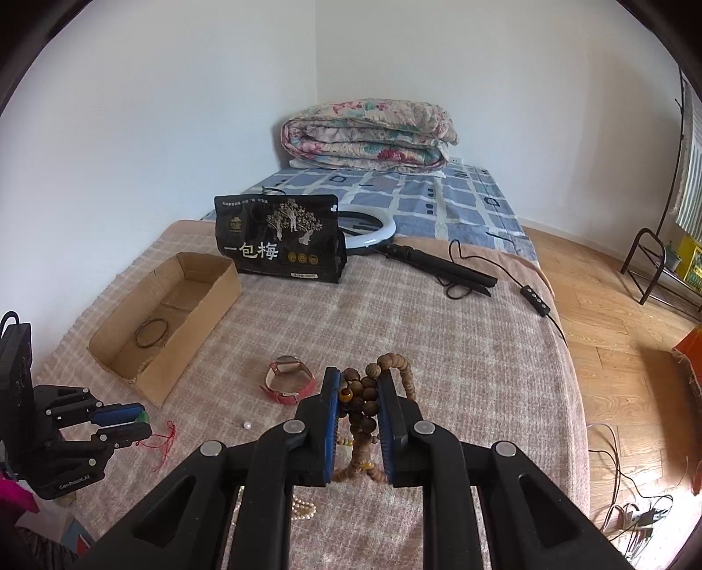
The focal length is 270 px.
what depth is point column 266, row 375 at
No need to be exact.
Answer: Close to 302 mm.
What is the direct line distance between point column 266, row 375 and point column 339, row 151? No need to be exact.
Answer: It's about 1027 mm.
Which one is more in the foreground, point column 216, row 305 or point column 335, row 77?
Answer: Point column 216, row 305 sits closer.
2000 mm: is point column 339, row 151 farther than that from the camera? Write 1 for yes and 0 for no.
Answer: 0
What's the length of the vector from point column 381, row 158 to point column 335, row 77? No need to be exact.
Answer: The distance is about 738 mm.
How far is point column 499, row 343 from where the picture was taken? No need to be exact.
Answer: About 349 mm from the camera.
